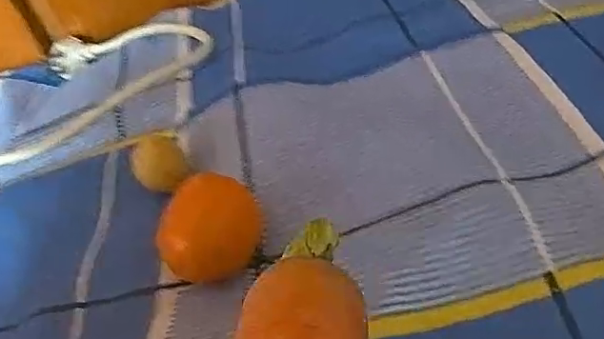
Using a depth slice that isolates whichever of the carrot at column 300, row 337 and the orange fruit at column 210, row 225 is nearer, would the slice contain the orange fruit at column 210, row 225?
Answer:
No.
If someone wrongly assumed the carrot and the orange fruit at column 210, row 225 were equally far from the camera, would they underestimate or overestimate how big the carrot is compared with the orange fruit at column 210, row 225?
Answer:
Overestimate.
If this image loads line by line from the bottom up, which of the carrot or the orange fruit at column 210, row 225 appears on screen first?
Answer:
The carrot.
